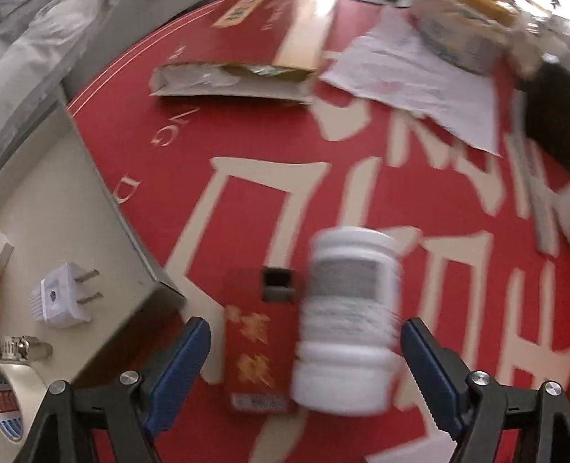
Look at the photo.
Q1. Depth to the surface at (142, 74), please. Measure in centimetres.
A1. 20.8 centimetres

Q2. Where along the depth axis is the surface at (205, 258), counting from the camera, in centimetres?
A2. 13.9 centimetres

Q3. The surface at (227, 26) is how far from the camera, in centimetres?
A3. 19.9 centimetres

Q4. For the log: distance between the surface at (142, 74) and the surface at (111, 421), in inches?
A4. 10.6 inches

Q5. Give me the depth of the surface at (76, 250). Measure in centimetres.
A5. 13.7 centimetres

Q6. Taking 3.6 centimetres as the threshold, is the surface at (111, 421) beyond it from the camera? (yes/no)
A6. yes

